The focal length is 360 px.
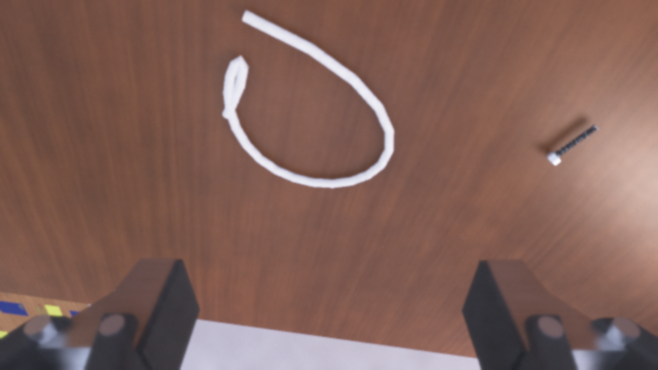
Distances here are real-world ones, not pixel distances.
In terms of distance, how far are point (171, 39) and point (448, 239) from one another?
7.99 inches

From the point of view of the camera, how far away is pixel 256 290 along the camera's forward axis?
0.959 ft

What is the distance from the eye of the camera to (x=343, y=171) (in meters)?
0.214

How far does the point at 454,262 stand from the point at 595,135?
119mm

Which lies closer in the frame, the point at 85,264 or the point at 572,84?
the point at 572,84

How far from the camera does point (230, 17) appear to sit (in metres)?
0.162

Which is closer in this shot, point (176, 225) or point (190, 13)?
point (190, 13)

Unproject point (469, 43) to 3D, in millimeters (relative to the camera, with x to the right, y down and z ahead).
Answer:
(64, -64, 166)

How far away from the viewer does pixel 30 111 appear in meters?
0.195

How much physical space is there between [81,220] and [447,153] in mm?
242

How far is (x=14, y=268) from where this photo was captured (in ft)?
0.931

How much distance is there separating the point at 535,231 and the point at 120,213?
274mm

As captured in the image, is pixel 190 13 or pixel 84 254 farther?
pixel 84 254

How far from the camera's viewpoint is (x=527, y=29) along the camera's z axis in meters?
0.161

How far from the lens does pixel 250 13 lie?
15.7 centimetres

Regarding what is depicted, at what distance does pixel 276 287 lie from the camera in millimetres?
289

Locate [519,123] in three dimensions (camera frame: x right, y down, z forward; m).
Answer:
(0.100, -0.032, 0.191)
